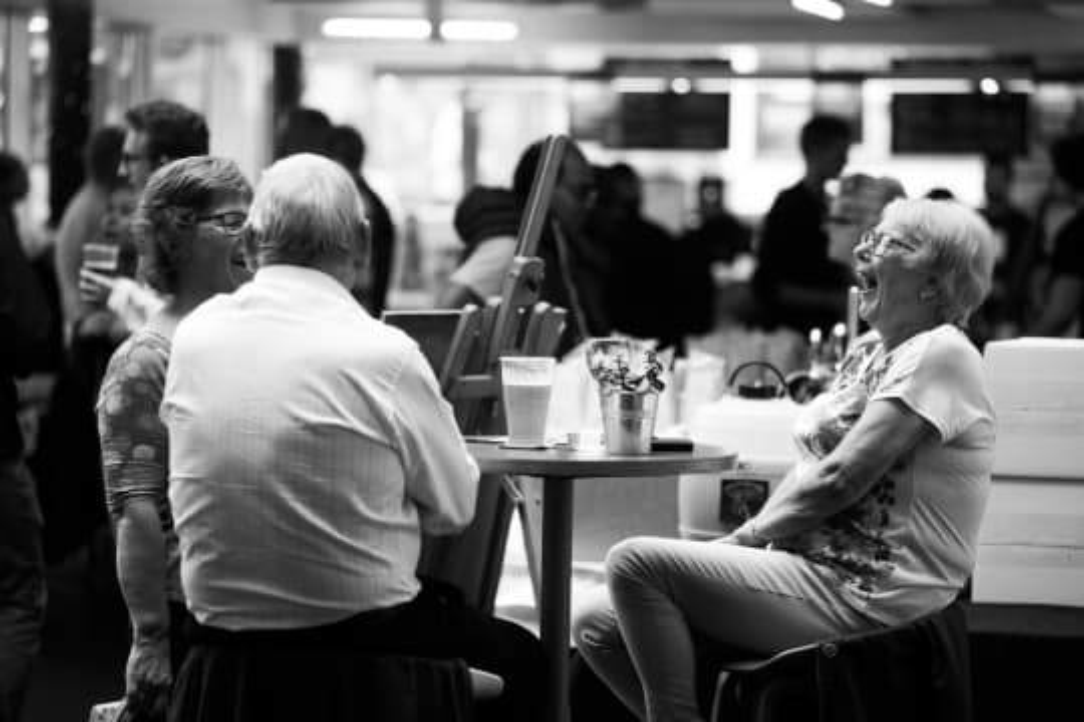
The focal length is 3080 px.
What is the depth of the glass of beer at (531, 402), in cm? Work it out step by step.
Opposite edges: (527, 355), (527, 448)
Actual size ~ 16.4 cm
Apparent size = 448 - 355 = 93 px
Depth = focal length * actual size / apparent size = 3080 * 16.4 / 93 = 543.1 cm
